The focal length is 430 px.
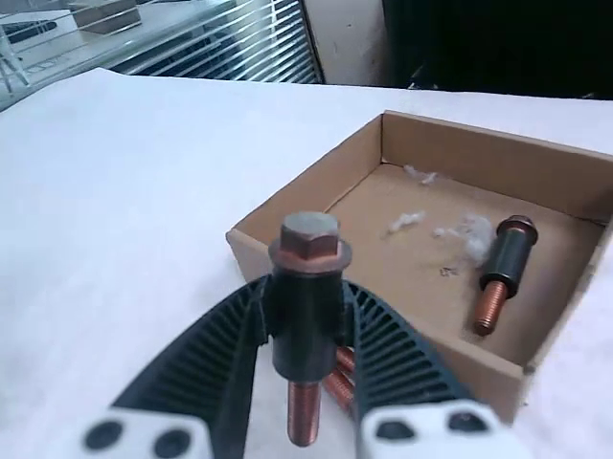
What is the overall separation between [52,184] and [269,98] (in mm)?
237

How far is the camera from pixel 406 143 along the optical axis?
0.305 metres

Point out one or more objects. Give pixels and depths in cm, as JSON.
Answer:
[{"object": "box", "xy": [450, 154], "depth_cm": 28.9}]

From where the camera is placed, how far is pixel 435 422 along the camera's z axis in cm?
7.5

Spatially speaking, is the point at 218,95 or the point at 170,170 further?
the point at 218,95

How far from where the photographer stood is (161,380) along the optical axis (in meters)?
0.088

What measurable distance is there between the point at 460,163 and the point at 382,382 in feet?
0.752

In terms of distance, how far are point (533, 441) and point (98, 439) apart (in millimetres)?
157

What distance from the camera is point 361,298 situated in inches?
4.48

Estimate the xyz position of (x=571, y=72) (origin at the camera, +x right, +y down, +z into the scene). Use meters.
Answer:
(0.288, -0.179, 0.491)

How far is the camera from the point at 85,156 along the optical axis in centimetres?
43.5

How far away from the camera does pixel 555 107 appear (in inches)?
14.49

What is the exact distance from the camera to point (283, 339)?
118 millimetres

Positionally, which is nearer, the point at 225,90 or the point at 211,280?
the point at 211,280

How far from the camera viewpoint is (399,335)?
10.0cm

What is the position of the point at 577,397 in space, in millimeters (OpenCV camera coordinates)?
(105, 68, 175)

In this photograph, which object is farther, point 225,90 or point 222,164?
point 225,90

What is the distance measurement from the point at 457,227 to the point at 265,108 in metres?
0.286
